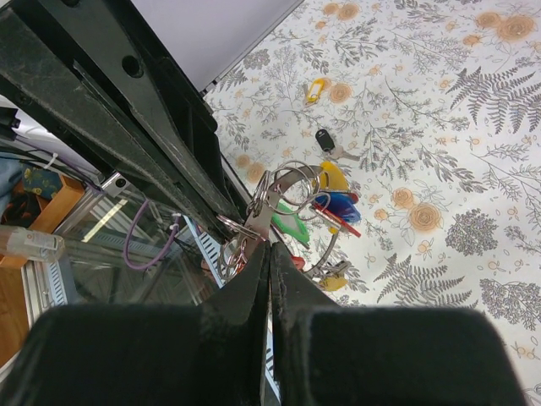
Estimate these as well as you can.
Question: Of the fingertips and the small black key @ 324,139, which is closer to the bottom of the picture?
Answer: the fingertips

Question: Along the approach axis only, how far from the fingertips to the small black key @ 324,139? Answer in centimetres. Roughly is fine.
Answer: 36

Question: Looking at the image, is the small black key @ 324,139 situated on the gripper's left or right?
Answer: right

